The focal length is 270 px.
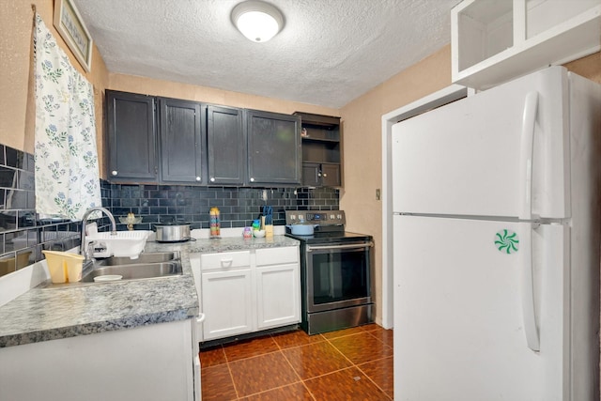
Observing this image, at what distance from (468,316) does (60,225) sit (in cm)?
198

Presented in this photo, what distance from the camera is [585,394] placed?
0.93 meters

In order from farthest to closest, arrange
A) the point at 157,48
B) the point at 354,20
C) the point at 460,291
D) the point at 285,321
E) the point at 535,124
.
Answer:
the point at 285,321 → the point at 157,48 → the point at 354,20 → the point at 460,291 → the point at 535,124

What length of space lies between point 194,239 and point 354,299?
167cm

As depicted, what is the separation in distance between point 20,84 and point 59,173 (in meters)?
0.38

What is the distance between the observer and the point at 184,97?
8.71 feet

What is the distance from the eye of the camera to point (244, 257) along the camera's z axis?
2.37m

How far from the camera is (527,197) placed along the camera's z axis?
887 millimetres

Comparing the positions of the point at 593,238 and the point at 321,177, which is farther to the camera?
the point at 321,177

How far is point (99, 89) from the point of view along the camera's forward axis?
2.10 meters

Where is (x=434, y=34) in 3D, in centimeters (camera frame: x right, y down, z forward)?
(93, -115, 188)

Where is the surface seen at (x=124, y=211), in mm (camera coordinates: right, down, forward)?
(-1609, 103, 2490)

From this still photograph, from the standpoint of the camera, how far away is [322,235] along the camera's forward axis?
2.82 m

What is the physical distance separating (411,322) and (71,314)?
142cm

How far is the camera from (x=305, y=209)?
324 cm

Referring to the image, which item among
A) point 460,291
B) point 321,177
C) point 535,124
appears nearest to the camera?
point 535,124

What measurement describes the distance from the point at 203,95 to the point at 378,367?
9.33 feet

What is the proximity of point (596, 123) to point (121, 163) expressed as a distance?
2865 millimetres

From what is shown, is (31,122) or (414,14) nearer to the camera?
(31,122)

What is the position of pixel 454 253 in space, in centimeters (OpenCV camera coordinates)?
(66, 22, 117)

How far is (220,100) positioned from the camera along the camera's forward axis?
280 centimetres

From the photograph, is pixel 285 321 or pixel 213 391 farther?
pixel 285 321

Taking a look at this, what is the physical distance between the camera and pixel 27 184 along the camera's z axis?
112cm
